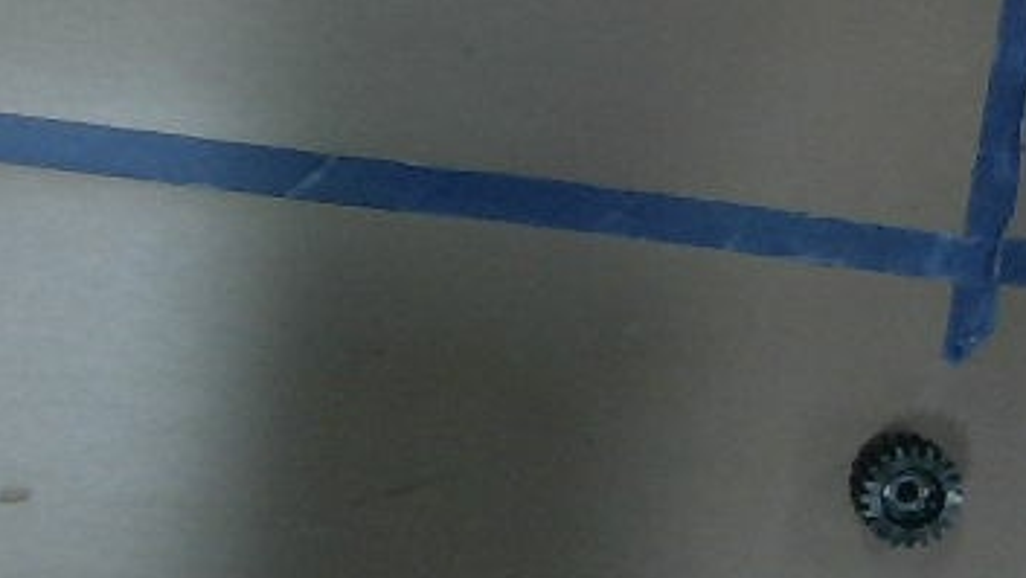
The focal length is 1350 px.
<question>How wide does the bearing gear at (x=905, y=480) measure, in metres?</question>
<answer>roughly 0.025 m</answer>
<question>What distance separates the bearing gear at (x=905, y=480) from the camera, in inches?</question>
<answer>roughly 11.1 in</answer>
